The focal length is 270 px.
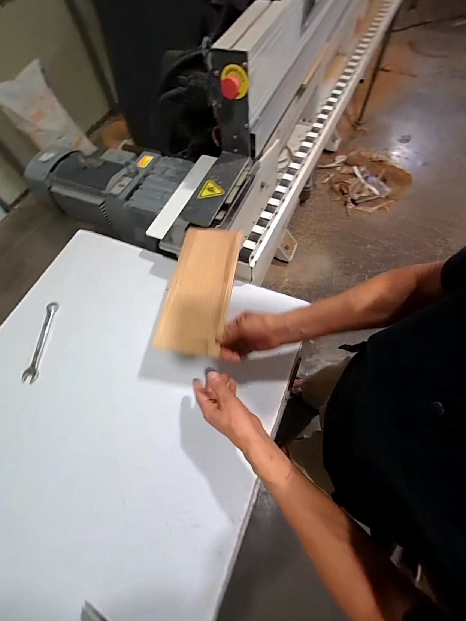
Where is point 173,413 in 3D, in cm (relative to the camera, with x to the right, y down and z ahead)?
(-14.5, 25.0, 65.1)

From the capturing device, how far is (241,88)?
56.8cm

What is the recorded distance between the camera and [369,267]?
69.58 inches

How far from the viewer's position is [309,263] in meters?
1.794

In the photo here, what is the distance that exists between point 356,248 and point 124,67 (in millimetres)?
1721

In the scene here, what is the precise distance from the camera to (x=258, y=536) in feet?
3.386

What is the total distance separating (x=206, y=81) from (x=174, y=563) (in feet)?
3.552

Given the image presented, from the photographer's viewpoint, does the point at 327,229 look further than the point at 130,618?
Yes

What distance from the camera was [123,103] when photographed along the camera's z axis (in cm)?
160.2

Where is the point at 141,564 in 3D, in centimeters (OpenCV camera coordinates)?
(-16.1, 44.6, 47.1)

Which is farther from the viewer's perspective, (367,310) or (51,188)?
(51,188)

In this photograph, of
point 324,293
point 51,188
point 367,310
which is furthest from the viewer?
point 324,293

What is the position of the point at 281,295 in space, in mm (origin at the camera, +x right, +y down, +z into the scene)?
(120, -37, 661)

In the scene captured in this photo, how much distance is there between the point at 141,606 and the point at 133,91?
82.35 inches

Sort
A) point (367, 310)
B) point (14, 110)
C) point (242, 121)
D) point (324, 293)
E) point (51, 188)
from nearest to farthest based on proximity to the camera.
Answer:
point (367, 310) → point (242, 121) → point (51, 188) → point (324, 293) → point (14, 110)

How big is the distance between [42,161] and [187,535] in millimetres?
1146

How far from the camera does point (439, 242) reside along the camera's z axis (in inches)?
72.84

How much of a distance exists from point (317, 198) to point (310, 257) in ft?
1.823

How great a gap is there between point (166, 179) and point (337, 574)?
0.891 metres

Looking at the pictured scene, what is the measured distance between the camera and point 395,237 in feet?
6.205

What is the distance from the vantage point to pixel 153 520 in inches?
20.20

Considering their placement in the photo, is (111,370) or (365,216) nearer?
(111,370)

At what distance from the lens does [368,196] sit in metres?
2.011
